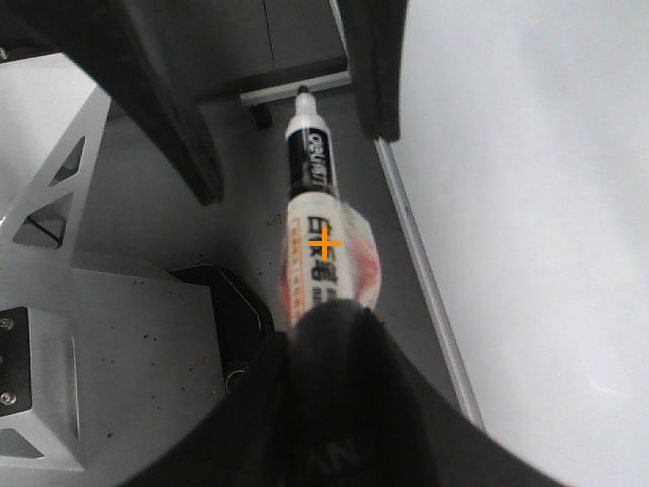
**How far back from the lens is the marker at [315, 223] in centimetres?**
13.3cm

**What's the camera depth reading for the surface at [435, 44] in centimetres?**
43.2cm

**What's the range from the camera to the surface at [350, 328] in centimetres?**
11.1cm

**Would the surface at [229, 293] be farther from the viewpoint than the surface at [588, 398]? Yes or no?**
yes

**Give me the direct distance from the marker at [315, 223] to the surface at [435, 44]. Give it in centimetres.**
35.2cm

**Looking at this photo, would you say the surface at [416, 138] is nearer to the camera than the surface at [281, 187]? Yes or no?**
yes

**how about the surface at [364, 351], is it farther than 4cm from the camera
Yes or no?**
yes

